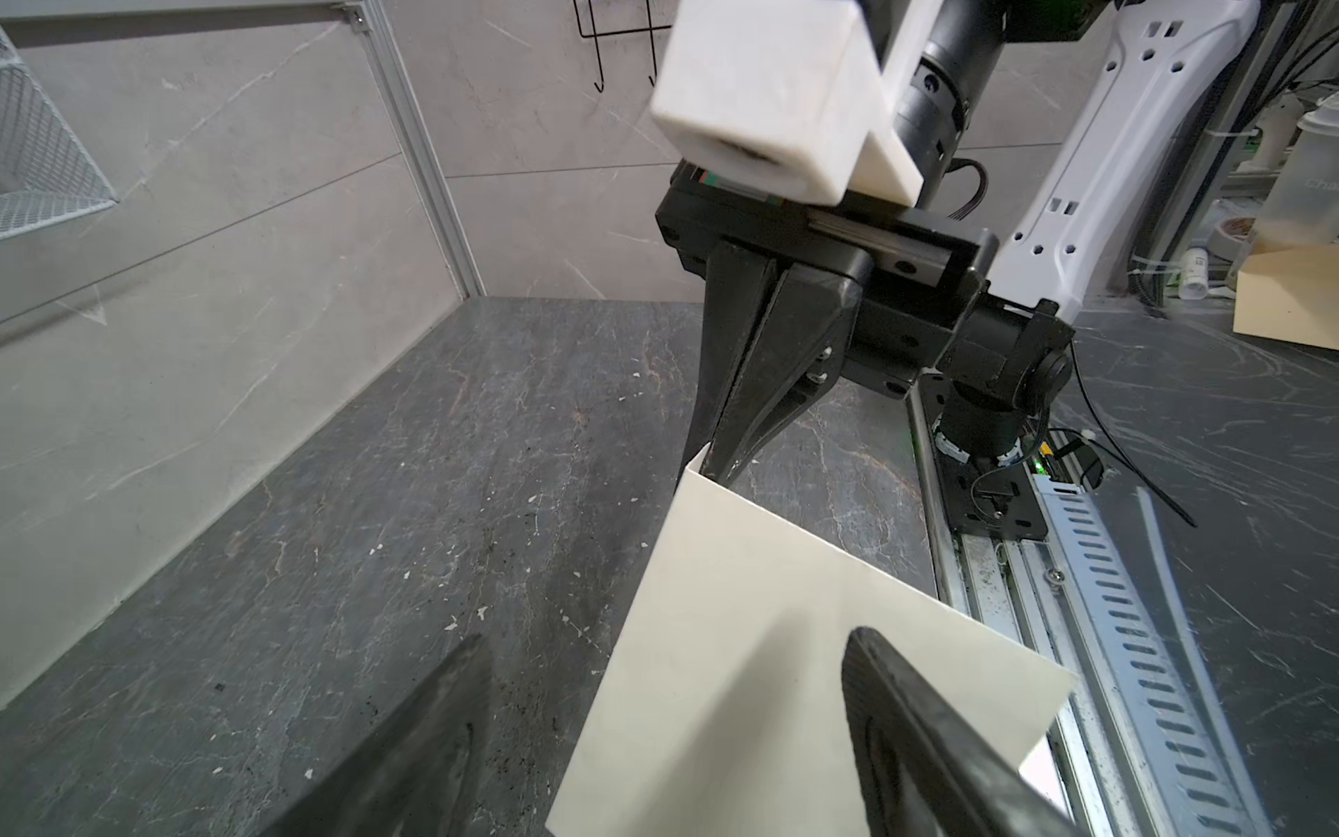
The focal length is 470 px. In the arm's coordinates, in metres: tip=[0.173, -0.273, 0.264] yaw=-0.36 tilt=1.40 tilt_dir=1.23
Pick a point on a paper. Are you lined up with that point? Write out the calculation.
Paper: at (713, 748)
Going straight down, the gripper lands at: (698, 775)
Error right in the picture ≈ 0.006 m
Error up in the picture ≈ 0.004 m
Picture right, in the arm's axes = (cos(yaw), sin(yaw)) = (cos(-0.36), sin(-0.36)) = (0.936, -0.352)
Picture up, in the arm's axes = (-sin(yaw), cos(yaw)) = (0.352, 0.936)
Move = error right · picture right + error up · picture up = 0.006 · (0.936, -0.352) + 0.004 · (0.352, 0.936) = (0.007, 0.002) m
Target = tip + move = (0.173, -0.273) + (0.007, 0.002) = (0.180, -0.271) m
Length of the move = √(0.007² + 0.002²) = 0.007 m
Lined up (within 0.02 m)? 0.007 < 0.02, so yes
